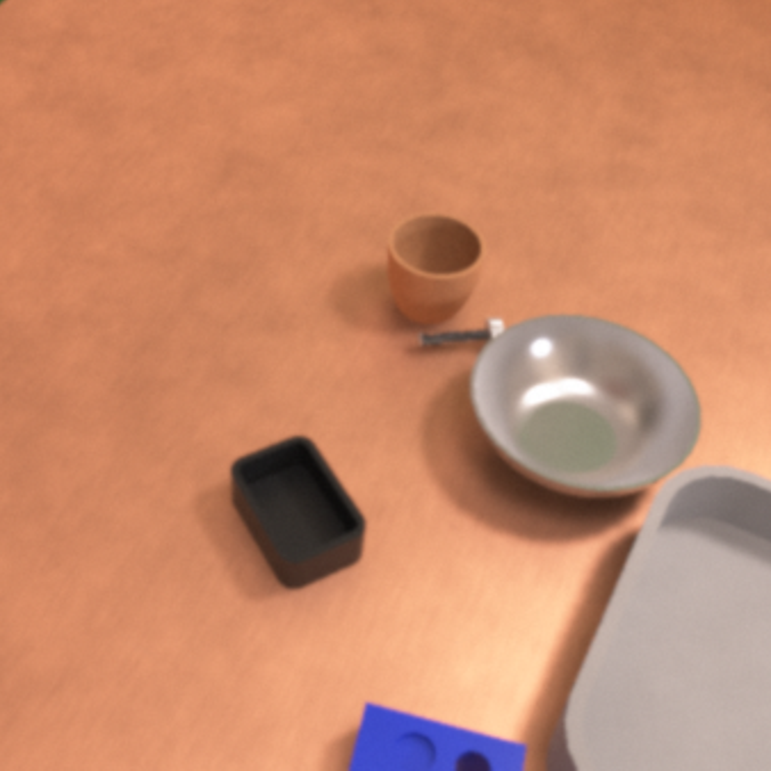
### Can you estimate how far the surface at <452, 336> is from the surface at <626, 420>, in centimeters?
14cm

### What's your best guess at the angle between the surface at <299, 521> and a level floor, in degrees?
0°

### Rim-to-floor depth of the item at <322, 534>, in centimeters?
3cm

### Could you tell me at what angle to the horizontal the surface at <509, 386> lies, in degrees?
43°

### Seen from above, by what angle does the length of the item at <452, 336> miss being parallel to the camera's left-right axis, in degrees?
11°

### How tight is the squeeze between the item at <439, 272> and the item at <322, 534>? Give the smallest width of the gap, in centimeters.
16cm

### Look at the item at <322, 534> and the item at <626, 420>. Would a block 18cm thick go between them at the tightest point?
no

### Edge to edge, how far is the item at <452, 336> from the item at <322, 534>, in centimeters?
14cm

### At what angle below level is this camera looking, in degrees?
49°

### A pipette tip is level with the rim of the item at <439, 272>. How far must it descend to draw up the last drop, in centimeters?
6cm

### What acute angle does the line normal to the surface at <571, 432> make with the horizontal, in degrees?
90°

